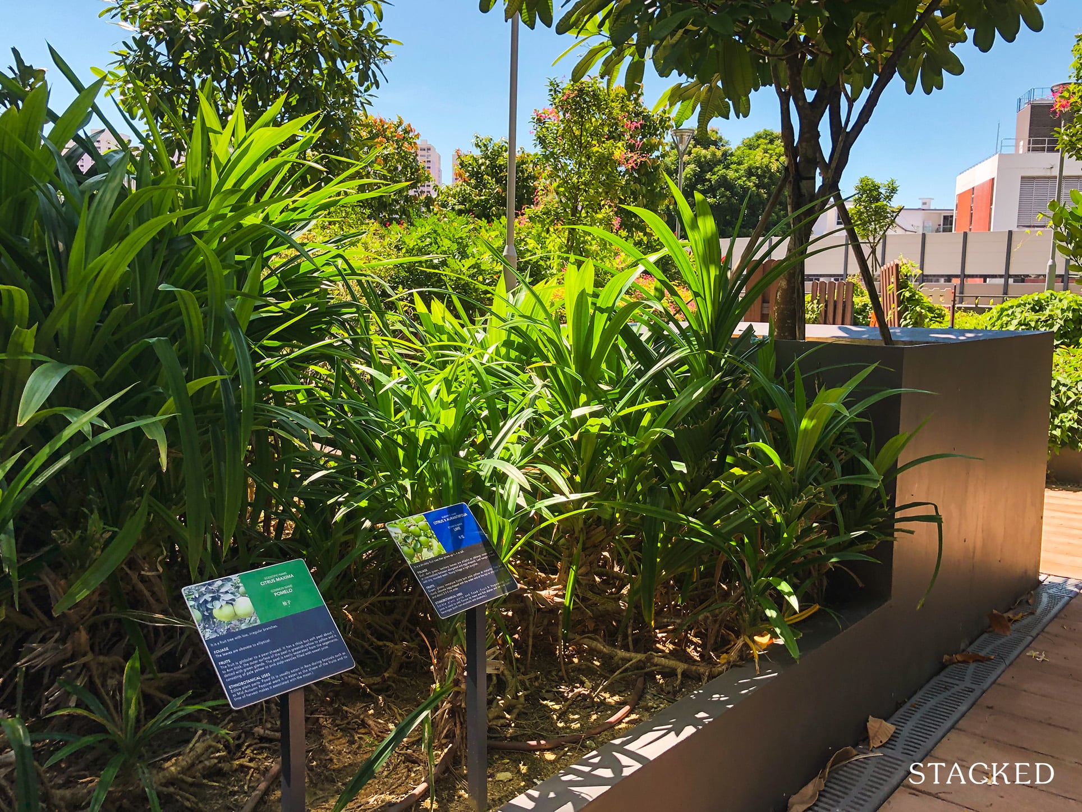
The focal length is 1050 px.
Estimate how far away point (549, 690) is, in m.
3.604
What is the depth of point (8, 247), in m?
2.960
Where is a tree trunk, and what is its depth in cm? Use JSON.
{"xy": [798, 235], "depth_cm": 452.0}
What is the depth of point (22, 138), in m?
2.998
